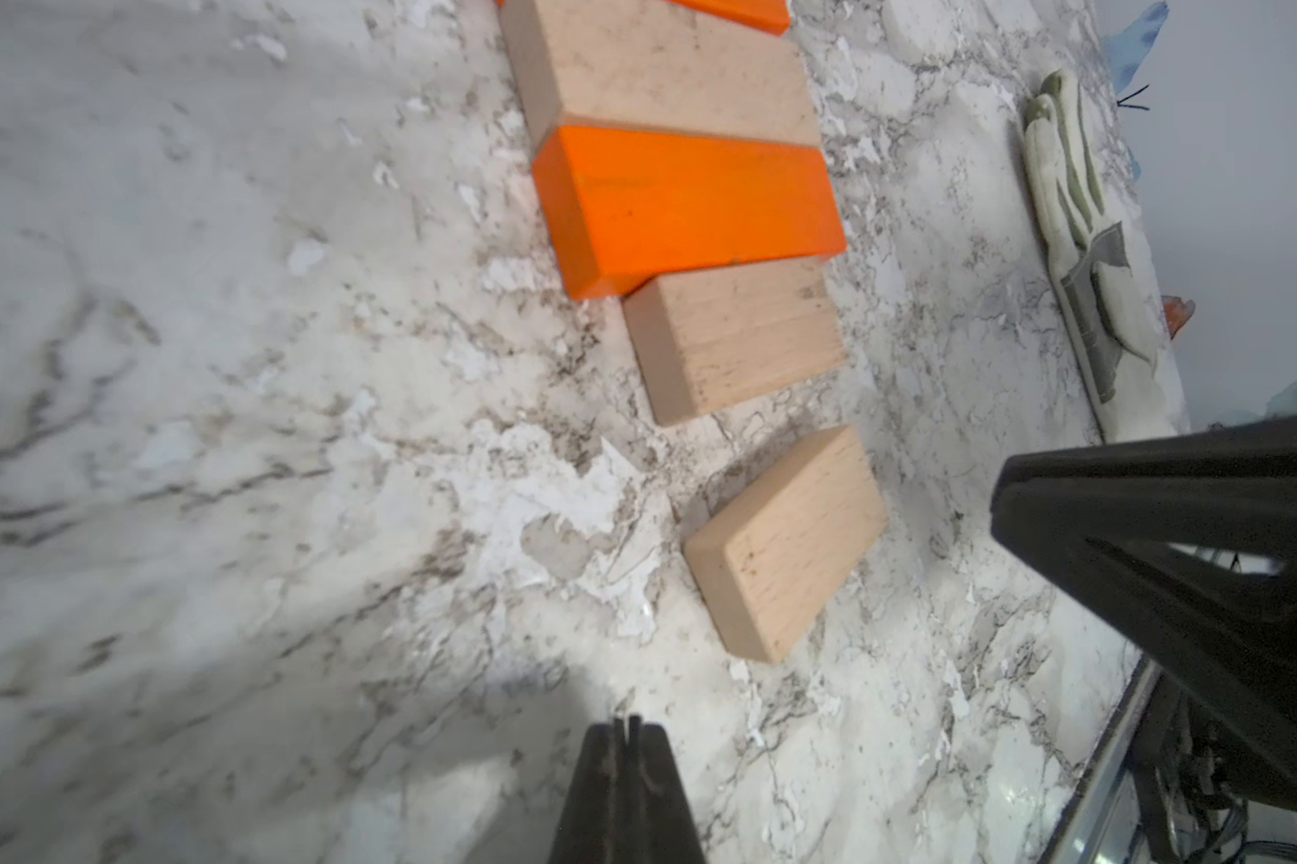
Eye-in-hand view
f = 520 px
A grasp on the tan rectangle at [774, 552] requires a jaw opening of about 3.3 cm.
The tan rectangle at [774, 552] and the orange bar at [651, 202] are 7.6 cm apart.
